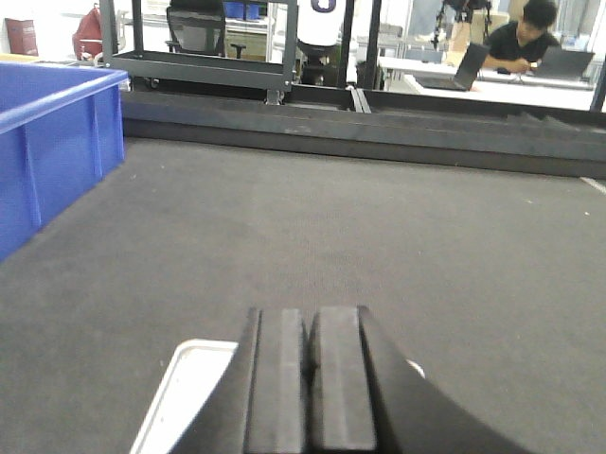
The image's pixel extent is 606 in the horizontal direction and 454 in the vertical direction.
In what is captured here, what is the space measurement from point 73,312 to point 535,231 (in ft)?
2.20

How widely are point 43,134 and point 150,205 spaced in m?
0.18

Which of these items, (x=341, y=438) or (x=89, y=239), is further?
(x=89, y=239)

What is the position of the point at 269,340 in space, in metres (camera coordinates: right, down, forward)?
(-0.007, 0.026, 0.092)

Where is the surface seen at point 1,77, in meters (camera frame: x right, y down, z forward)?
(-0.524, -0.232, 0.819)

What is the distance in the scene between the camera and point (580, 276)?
2.091 ft

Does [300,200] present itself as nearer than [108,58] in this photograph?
Yes

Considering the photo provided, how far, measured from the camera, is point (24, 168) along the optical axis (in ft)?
1.89

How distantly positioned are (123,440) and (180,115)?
0.76 metres

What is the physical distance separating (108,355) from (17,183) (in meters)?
0.27

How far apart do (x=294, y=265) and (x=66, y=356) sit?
0.28 meters

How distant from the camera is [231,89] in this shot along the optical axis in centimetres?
172.2

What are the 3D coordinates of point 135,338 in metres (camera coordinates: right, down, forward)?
(-0.165, 0.126, 0.464)

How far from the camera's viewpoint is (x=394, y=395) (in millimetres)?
74

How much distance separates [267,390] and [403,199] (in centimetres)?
78.3

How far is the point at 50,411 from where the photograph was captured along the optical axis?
37.8 centimetres

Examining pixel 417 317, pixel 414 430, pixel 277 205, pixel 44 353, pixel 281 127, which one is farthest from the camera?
pixel 281 127

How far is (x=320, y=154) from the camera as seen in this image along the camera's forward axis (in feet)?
3.37

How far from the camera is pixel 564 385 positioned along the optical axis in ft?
1.48

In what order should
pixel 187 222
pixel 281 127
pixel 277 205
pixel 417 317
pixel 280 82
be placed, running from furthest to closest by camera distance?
pixel 280 82 → pixel 281 127 → pixel 277 205 → pixel 187 222 → pixel 417 317

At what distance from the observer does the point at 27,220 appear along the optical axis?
1.972 ft

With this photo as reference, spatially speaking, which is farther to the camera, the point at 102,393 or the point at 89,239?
the point at 89,239

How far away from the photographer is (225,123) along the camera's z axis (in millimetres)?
1007
